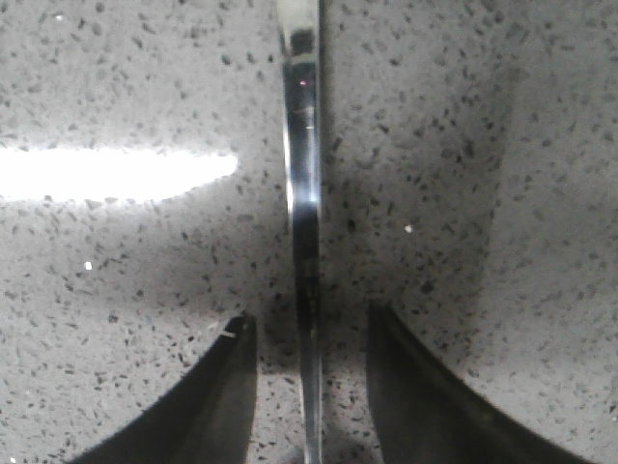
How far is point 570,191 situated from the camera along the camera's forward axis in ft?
0.386

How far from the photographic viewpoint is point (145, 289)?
122 millimetres

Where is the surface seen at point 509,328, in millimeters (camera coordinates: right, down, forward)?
(55, 29, 130)

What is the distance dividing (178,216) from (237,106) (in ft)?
0.099

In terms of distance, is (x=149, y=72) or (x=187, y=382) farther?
(x=149, y=72)

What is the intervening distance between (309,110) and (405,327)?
0.172ft

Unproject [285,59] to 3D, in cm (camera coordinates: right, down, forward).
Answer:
(-0.5, -3.5, 10.4)

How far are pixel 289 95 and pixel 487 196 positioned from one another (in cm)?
5.4

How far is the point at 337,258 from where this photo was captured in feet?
0.398

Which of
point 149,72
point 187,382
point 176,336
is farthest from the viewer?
point 176,336

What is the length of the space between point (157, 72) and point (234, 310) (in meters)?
0.061

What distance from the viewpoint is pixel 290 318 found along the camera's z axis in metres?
0.127

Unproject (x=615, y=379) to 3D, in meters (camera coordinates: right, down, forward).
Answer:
(0.088, 0.045, 0.137)

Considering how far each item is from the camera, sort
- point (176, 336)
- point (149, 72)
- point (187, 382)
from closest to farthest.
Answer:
1. point (187, 382)
2. point (149, 72)
3. point (176, 336)

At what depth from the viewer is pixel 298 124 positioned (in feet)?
0.357

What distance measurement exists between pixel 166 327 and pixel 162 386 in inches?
0.74

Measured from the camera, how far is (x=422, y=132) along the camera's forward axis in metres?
0.112

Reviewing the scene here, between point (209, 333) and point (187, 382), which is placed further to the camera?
point (209, 333)

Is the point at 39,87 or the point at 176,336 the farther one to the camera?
the point at 176,336

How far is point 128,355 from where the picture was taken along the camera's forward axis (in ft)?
0.422

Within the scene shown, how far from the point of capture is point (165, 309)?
125mm

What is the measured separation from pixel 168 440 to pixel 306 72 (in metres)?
0.076

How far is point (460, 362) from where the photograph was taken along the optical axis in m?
0.133
